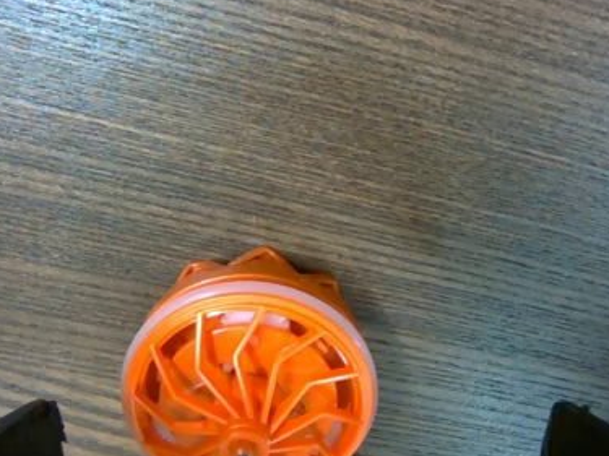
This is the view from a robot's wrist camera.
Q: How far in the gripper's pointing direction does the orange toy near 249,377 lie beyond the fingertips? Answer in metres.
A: 0.008 metres
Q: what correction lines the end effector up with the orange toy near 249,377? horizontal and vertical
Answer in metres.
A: left by 0.010 metres; up by 0.005 metres
